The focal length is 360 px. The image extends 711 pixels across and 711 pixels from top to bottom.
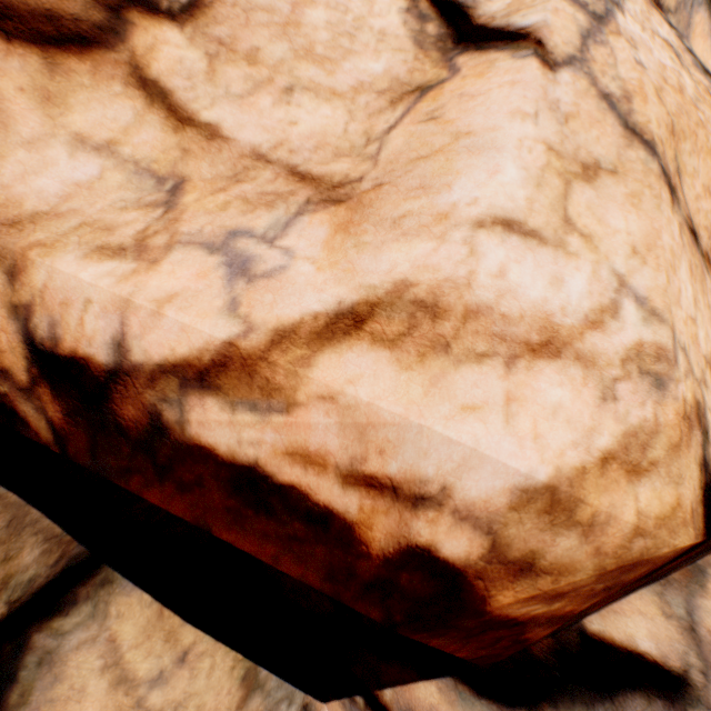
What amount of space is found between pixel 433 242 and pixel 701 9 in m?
6.95

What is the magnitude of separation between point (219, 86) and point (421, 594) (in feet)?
13.8

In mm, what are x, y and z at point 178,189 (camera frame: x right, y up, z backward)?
(-1407, 1319, -2822)

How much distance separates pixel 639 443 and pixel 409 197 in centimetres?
230

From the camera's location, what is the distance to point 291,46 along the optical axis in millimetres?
3271

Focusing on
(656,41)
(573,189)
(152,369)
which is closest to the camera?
(152,369)

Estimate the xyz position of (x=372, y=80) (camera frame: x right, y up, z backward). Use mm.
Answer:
(169, 2706, -3498)

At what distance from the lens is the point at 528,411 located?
2064 mm

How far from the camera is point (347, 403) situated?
1964 millimetres

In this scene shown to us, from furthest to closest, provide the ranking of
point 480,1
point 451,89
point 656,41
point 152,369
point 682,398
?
point 656,41 > point 480,1 > point 451,89 > point 682,398 > point 152,369

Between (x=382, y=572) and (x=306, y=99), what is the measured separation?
387 centimetres

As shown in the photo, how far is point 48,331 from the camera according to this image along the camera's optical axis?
2.41 meters

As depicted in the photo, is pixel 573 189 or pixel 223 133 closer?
pixel 573 189

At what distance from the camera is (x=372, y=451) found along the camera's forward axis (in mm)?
1995

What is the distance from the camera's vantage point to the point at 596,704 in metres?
2.79

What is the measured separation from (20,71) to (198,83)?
1.21 m

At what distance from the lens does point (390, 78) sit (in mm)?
3525

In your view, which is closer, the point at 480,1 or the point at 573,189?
the point at 573,189

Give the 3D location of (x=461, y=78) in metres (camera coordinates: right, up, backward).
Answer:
(1.00, 2.63, -3.37)

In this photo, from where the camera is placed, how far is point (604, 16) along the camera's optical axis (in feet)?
12.5

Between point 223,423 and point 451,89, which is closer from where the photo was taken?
point 223,423

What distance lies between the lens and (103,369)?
2.34 meters

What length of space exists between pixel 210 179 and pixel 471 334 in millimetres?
2441
